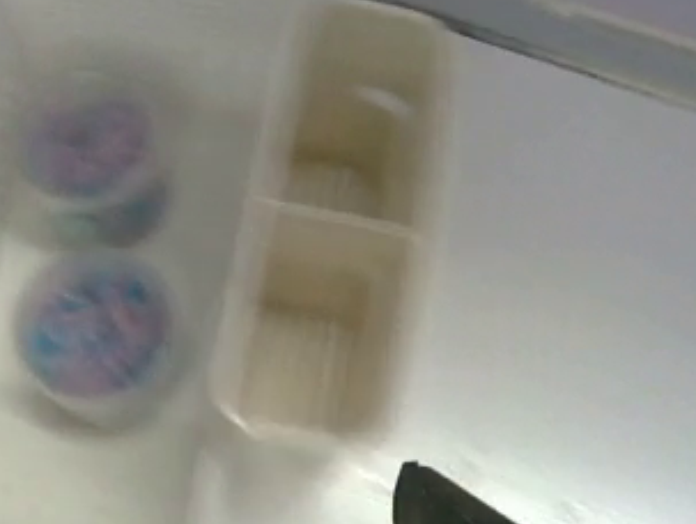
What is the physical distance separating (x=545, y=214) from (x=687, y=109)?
87 millimetres

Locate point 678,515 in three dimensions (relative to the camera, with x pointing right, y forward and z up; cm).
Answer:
(12.5, 35.8, -9.7)

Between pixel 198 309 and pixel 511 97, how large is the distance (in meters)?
0.165

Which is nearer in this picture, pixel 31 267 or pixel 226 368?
pixel 226 368

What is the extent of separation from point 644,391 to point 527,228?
80 millimetres

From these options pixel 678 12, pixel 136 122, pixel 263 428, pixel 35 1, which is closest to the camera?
pixel 263 428

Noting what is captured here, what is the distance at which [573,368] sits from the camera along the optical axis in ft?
1.233

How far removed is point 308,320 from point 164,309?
58 millimetres

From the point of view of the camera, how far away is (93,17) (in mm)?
326

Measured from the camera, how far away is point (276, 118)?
0.251 m

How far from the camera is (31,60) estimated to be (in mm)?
342

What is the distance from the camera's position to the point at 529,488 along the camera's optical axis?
1.171 ft

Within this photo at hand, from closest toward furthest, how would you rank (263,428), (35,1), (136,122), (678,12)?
(263,428) → (35,1) → (136,122) → (678,12)

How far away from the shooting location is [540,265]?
1.281 feet

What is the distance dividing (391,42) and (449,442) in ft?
0.534

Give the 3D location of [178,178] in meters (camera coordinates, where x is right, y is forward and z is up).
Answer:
(-0.072, 0.386, 0.035)

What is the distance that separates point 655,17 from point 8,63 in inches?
11.22

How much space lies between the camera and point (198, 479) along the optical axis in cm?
34.6

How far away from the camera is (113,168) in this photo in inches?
13.25

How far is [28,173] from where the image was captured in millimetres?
334

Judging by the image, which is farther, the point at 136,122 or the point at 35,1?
the point at 136,122

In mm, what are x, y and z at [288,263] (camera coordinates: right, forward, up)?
(-18, 269, -1)

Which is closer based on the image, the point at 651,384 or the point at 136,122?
the point at 136,122
